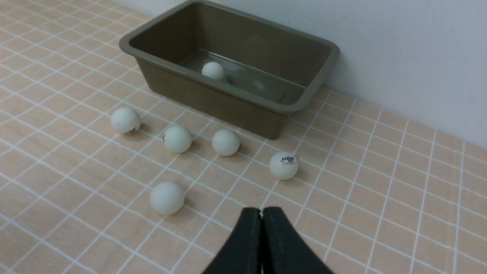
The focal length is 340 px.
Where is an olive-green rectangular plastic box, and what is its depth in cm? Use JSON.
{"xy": [284, 58], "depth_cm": 64.0}
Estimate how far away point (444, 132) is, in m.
0.60
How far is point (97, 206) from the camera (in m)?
0.42
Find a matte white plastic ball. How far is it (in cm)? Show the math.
Position in the image: (168, 193)
Edge pixels: (150, 198), (184, 198)
Span in pixels = 184 - 150 = 34 px
Real span ≈ 3.9 cm
Depth = focal length × real span / span in pixels = 340 × 3.9 / 34 = 39.0 cm
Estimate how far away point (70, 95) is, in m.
0.56
